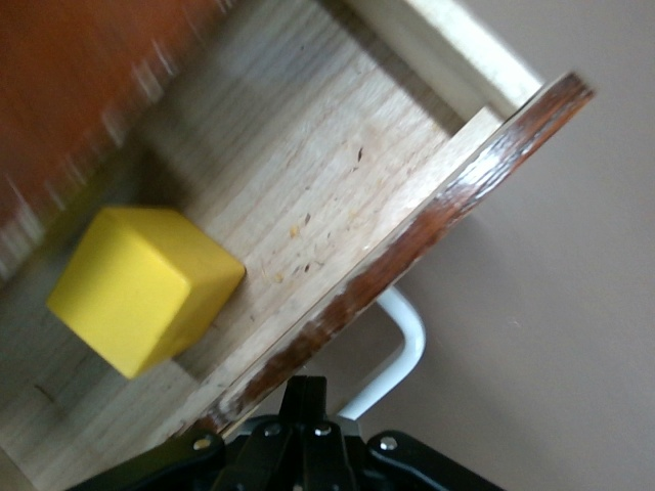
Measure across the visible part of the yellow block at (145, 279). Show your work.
Actual size ≈ 6.1 cm
Edges: (91, 347), (191, 223)
Size in pixels = sqrt((191 - 91)^2 + (347 - 223)^2) = 159 px
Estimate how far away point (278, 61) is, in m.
0.17
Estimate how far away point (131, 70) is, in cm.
10.2
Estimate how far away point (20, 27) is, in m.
0.11
